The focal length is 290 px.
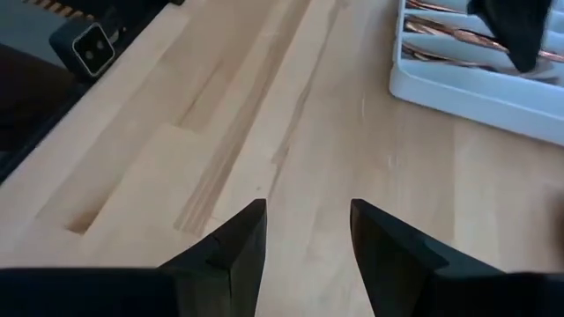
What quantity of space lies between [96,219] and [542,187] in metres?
0.471

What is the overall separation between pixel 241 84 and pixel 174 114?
0.284ft

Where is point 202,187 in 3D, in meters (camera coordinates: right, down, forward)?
(-0.078, 0.027, 0.275)

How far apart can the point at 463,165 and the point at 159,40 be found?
403 mm

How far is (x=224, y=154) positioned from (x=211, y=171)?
0.022m

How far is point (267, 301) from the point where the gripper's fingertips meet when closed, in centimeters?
16.0

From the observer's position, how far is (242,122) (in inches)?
12.50

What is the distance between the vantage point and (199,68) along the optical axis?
34.9cm

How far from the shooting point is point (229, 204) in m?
0.270

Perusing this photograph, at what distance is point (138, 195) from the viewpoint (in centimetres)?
26.3

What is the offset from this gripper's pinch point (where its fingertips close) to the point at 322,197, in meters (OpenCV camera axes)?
(0.029, 0.019, 0.177)

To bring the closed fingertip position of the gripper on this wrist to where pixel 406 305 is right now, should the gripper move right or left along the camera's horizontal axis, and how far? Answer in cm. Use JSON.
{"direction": "right", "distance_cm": 1.9}

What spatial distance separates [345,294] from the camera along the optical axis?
0.800 ft

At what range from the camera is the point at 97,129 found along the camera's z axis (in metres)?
0.291

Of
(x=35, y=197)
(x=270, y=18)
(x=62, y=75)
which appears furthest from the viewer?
(x=270, y=18)

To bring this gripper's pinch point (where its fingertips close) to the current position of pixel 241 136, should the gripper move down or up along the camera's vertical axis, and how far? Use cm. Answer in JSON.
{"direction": "up", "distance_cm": 4.4}

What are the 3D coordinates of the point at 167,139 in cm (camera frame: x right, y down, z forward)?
(-12.0, -2.1, 29.6)

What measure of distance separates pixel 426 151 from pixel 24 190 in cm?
40.8

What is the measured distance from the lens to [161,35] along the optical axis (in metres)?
0.367

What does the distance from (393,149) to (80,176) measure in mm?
323

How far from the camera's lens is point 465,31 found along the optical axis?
41.3 cm

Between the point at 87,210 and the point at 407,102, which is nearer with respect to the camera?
the point at 87,210

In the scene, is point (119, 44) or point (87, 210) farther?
point (119, 44)

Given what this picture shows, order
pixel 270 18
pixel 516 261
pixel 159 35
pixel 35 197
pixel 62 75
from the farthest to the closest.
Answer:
pixel 270 18, pixel 159 35, pixel 62 75, pixel 516 261, pixel 35 197

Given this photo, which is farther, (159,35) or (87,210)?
(159,35)

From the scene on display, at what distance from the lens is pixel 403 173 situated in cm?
31.2

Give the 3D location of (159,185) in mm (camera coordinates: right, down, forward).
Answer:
(-117, 24, 271)
